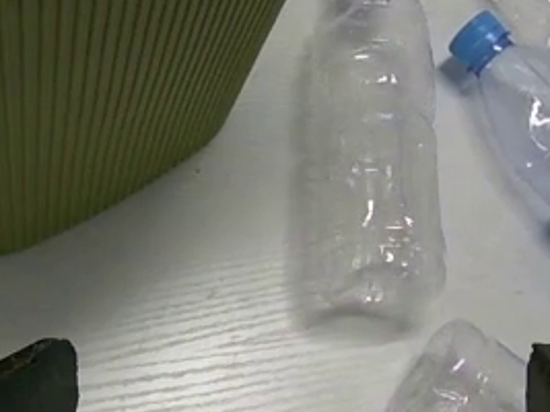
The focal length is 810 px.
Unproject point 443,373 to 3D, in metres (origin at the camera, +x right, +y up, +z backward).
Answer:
(0.086, -0.086, -0.403)

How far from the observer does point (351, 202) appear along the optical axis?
425 millimetres

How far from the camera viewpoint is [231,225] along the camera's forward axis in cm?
41.1

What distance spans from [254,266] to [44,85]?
0.533ft

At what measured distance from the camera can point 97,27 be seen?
0.260 meters

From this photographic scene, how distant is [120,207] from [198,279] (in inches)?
2.05

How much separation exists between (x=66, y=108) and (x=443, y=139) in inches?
9.60

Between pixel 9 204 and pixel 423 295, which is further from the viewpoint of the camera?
pixel 423 295

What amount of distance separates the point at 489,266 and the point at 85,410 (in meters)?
0.225

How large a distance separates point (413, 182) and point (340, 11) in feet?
0.356

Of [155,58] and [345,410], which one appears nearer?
[155,58]

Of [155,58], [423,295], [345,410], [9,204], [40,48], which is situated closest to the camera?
[40,48]

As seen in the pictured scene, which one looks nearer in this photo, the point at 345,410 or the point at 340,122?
the point at 345,410

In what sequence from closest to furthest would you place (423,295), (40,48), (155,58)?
(40,48)
(155,58)
(423,295)

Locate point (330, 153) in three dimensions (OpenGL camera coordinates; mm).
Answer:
(30, 27, -434)

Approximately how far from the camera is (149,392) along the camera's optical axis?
36.5 cm

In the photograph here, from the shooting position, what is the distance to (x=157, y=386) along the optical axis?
0.367 m

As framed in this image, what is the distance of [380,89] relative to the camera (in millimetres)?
439

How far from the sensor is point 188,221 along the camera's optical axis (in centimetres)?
40.5

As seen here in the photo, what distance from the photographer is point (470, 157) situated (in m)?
0.466

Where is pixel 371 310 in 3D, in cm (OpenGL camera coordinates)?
(5.0, -5.3, -40.8)

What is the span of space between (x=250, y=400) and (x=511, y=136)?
21.7cm

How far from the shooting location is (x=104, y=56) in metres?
0.277
